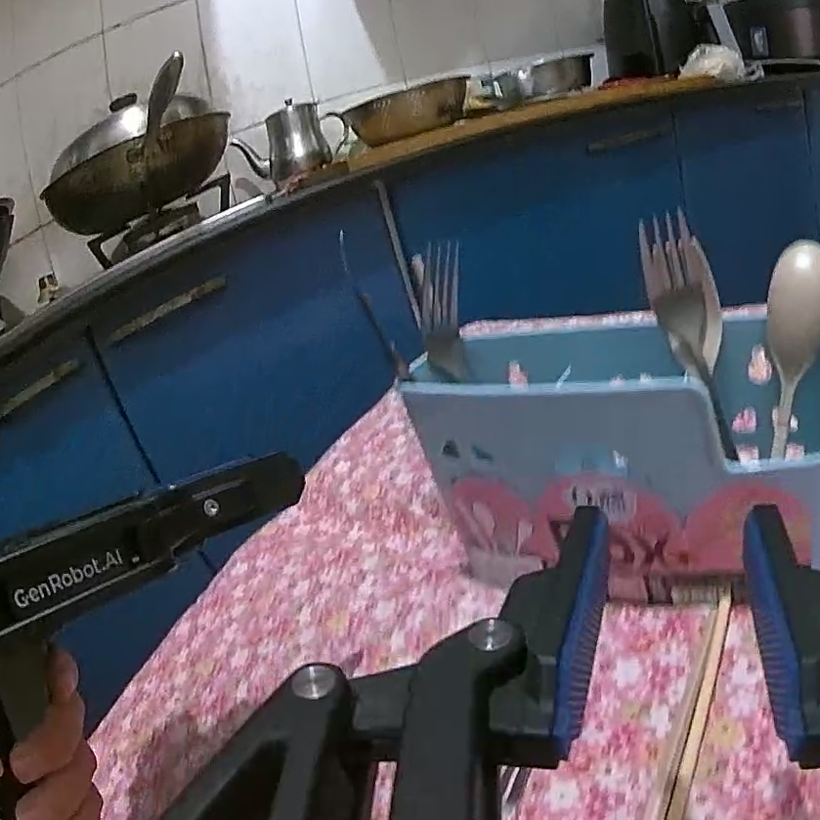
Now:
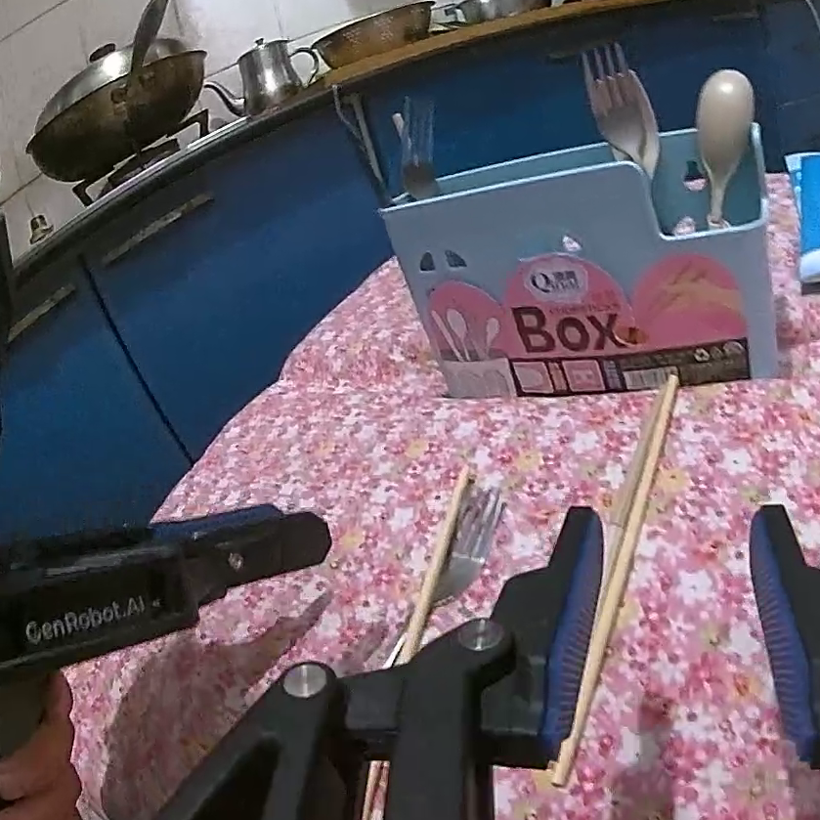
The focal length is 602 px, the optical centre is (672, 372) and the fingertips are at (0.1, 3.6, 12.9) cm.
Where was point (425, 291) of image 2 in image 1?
[448, 478]
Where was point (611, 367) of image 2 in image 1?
[657, 584]
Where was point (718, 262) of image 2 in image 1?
[788, 493]
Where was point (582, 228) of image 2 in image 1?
[632, 446]
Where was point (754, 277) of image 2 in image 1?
out of view
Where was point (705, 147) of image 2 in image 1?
[776, 339]
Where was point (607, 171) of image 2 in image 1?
[666, 392]
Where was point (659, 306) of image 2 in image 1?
[716, 532]
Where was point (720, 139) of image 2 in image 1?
[795, 330]
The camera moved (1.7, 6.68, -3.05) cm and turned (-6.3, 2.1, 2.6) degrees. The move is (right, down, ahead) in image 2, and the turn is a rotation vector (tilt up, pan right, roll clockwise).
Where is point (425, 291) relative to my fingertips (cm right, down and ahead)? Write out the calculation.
Match in image 1: (448, 478)
Lens distortion: too large to triangulate
Depth ~ 29.3 cm
Right of the camera ~ -12.9 cm
Down from the camera ~ -4.2 cm
Offset = (right, down, depth) - fingertips = (-12.9, -4.2, 29.3) - (0.1, 3.6, 12.9) = (-13.0, -7.8, 16.4) cm
Between the fingers? no
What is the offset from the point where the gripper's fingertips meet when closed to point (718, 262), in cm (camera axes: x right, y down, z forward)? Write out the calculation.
Match in image 1: (788, 493)
Lens distortion: small
Without the rotation = (788, 493) rotated by (6.3, -2.1, -2.6) degrees = (767, 420)
Parallax in y = 420 - 262 = 158 px
Pixels from centre = 420 - 372 = 48 px
Depth = (focal length * move down - pixels from centre * move ahead) / parallax = (602 * 6.68 - 48 * (-3.05)) / 158 = (4021.36 - (-146.4)) / 158 = 4167.76 / 158 = 26.4 cm
Right of the camera = (x - centre x) * depth / focal length = (718 - 672) * 26.4 / 602 = 2.0 cm
Down from the camera = (y - centre y) * depth / focal length = (262 - 372) * 26.4 / 602 = -4.8 cm
Offset = (right, down, depth) - fingertips = (2.0, -4.8, 26.4) - (0.1, 3.6, 12.9) = (1.9, -8.4, 13.5) cm
Between the fingers? no
